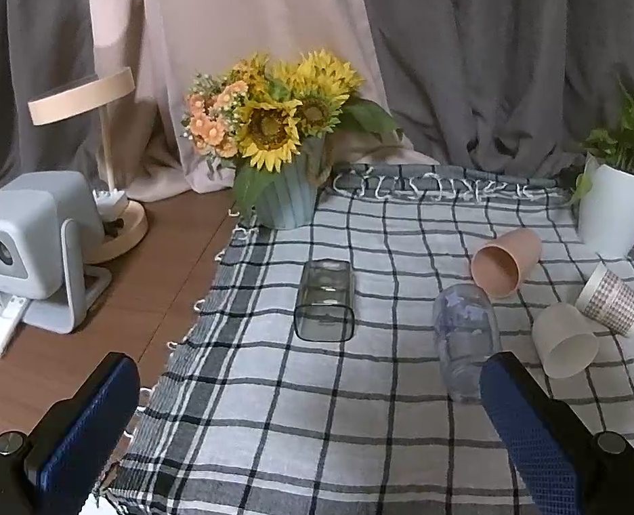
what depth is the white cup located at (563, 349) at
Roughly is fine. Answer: ~0.38 meters
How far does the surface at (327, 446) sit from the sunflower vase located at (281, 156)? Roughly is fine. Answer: ~0.34 meters
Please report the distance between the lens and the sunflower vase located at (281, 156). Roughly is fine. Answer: ~0.51 meters
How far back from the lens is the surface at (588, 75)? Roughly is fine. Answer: ~0.57 meters
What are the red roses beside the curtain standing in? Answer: They're yellow sunflowers, in a bluish-grey pot.
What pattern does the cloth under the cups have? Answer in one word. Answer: Checked
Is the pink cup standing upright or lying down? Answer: The pink cup is lying on its side.
